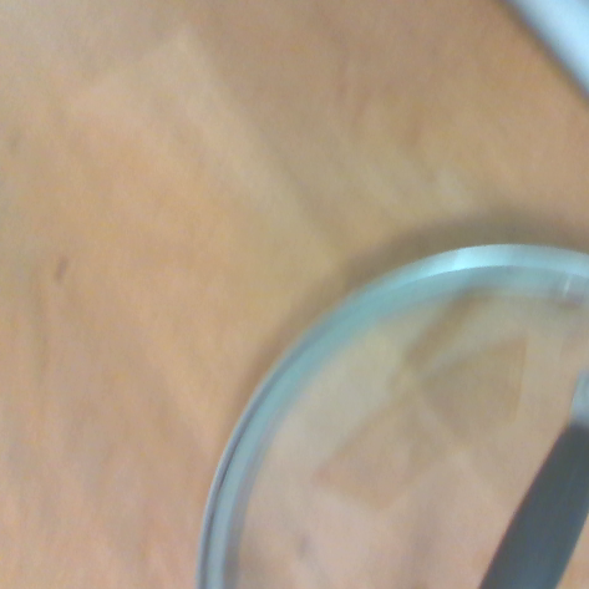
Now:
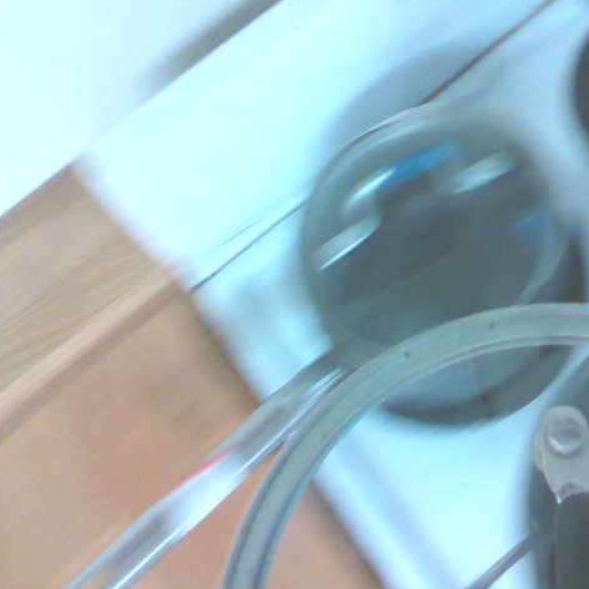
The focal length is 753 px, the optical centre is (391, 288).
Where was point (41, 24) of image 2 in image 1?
out of view
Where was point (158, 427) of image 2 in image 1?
out of view
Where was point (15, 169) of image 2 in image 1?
out of view
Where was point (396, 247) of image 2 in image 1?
out of view
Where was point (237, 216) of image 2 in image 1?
out of view
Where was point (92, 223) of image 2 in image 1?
out of view
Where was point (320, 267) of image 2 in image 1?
out of view
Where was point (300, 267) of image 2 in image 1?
out of view
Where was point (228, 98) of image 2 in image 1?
out of view
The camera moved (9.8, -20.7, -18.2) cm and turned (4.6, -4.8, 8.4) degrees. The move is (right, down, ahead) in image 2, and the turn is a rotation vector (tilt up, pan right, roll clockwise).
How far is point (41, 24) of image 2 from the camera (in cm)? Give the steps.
Match in image 1: out of view, so can't triangulate
Estimated depth ≈ 47.4 cm
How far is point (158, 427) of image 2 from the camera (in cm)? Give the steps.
Match in image 1: out of view, so can't triangulate
Estimated depth ≈ 50.9 cm
